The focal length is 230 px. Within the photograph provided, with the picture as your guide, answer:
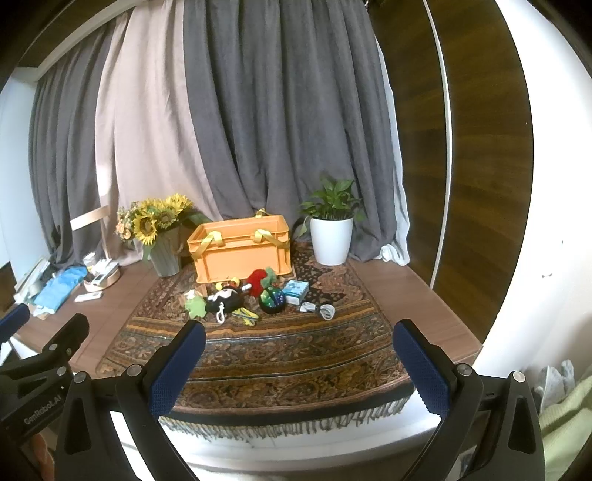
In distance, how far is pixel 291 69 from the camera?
1.927 ft

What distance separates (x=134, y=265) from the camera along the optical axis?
0.801 metres

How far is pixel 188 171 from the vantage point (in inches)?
28.38

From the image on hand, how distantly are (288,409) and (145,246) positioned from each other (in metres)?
0.604

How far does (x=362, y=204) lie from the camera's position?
715mm

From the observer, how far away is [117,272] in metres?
0.687

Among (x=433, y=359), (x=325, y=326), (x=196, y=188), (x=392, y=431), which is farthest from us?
(x=196, y=188)

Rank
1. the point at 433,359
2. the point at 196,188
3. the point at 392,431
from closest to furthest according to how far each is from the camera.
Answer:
the point at 433,359 → the point at 392,431 → the point at 196,188

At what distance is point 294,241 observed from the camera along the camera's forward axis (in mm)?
886

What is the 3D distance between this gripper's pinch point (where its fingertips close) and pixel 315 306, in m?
0.385

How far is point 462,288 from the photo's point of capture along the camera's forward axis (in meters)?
0.438

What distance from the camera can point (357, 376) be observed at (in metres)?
0.342

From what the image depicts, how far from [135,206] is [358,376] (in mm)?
765

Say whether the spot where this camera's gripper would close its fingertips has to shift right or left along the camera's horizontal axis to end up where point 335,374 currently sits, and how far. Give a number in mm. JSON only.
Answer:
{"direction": "right", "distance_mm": 61}

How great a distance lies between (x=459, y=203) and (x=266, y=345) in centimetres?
53.0

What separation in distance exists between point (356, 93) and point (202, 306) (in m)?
0.729

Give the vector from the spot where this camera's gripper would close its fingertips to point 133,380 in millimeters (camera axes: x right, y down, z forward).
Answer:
(-58, 7, -75)

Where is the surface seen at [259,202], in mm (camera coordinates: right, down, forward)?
(-143, -189, 805)

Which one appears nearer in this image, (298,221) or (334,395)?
(334,395)

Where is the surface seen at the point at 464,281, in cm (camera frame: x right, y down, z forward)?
(38.8, 6.4, 43.2)

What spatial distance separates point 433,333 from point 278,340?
13.33 inches

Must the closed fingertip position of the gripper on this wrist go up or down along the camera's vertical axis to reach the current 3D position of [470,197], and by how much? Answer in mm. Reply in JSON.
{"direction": "up", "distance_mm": 161}

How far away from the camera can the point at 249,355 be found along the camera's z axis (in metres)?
0.398

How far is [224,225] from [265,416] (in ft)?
2.039

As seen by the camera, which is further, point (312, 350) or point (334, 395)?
point (312, 350)

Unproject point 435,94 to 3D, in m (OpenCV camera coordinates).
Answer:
(0.351, -0.412, 0.398)
